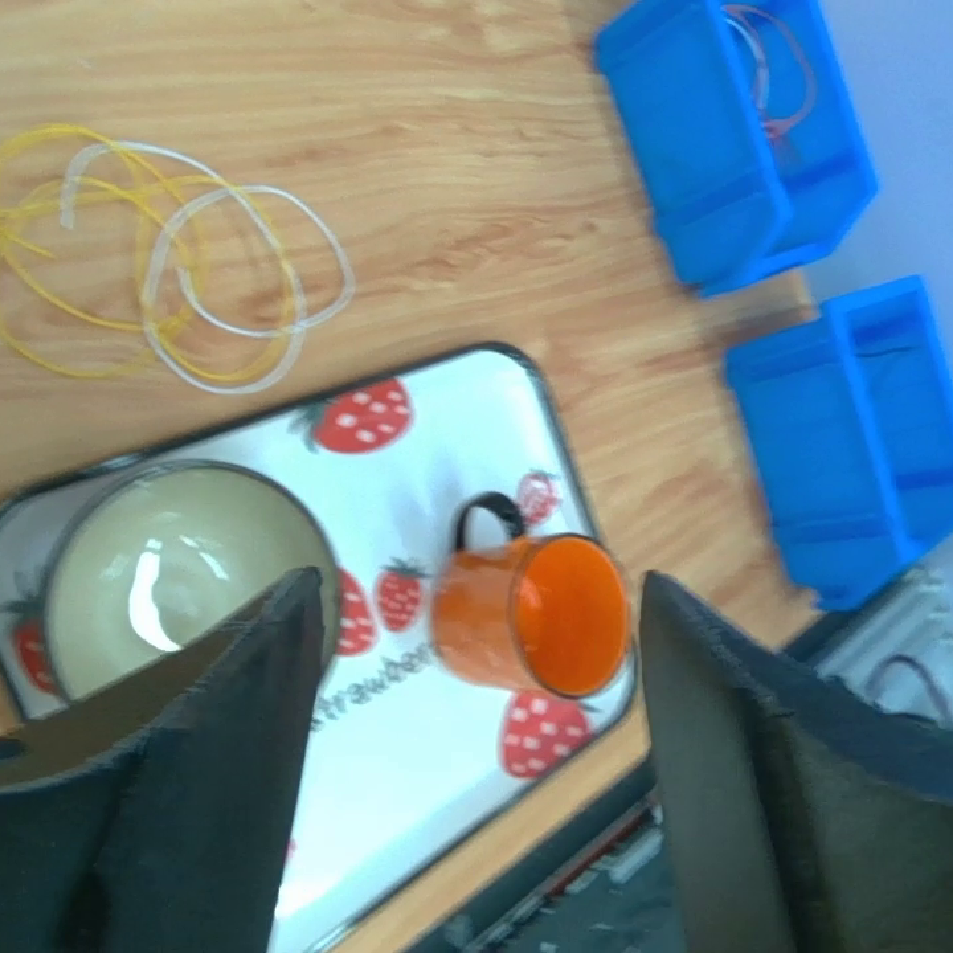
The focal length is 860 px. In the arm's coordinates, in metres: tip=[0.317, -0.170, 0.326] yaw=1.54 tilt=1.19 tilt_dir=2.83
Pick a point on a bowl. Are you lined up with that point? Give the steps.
Bowl: pixel (192, 534)
Where the gripper would land if it went straight down: (103, 644)
Offset right in the picture ≈ 0.031 m
Offset up in the picture ≈ 0.052 m
Picture right, in the arm's axes = (cos(yaw), sin(yaw)) = (cos(1.54), sin(1.54)) = (0.031, 1.000)
Picture up, in the arm's axes = (-sin(yaw), cos(yaw)) = (-1.000, 0.031)
Move = offset right * picture right + offset up * picture up = 0.031 * (0.031, 1.000) + 0.052 * (-1.000, 0.031) = (-0.051, 0.033) m
Goal = tip + move = (0.317, -0.170) + (-0.051, 0.033) = (0.266, -0.137) m
Distance to move = sqrt((-0.051)^2 + 0.033^2) = 0.061 m
Lined up (within 0.02 m)? 0.061 >= 0.02, so no
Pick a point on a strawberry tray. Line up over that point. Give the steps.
Strawberry tray: pixel (428, 434)
Where the gripper would land if it went straight down: (103, 644)
Offset right in the picture ≈ 0.176 m
Offset up in the picture ≈ 0.133 m
Picture right, in the arm's axes = (cos(yaw), sin(yaw)) = (cos(1.54), sin(1.54)) = (0.031, 1.000)
Picture up, in the arm's axes = (-sin(yaw), cos(yaw)) = (-1.000, 0.031)
Move = offset right * picture right + offset up * picture up = 0.176 * (0.031, 1.000) + 0.133 * (-1.000, 0.031) = (-0.128, 0.180) m
Goal = tip + move = (0.317, -0.170) + (-0.128, 0.180) = (0.189, 0.010) m
Distance to move = sqrt((-0.128)^2 + 0.180^2) = 0.221 m
Lined up before the move (within 0.02 m)? 0.221 >= 0.02, so no
